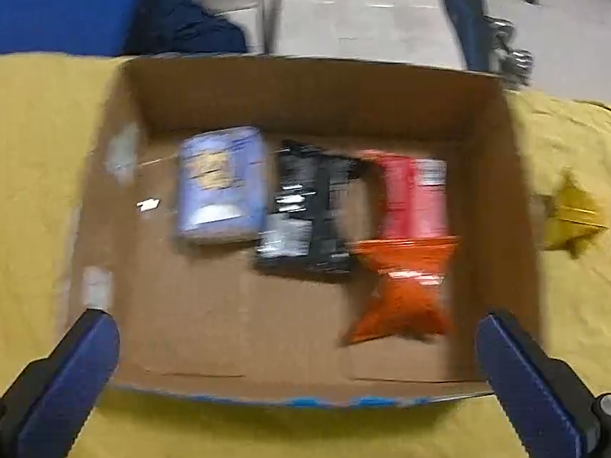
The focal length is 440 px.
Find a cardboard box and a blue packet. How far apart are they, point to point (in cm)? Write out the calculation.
Cardboard box: at (206, 325), depth ≈ 36.3 cm
Blue packet: at (222, 193), depth ≈ 37.7 cm
Difference in the image plane ≈ 11.6 cm
Depth difference = 37.7 - 36.3 = 1.4 cm
Total distance = √(difference in the image plane² + depth difference²) = √(11.6² + 1.4²) = 11.7 cm
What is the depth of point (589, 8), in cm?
166.5
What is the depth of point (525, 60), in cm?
133.4
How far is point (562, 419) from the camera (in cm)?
6.3
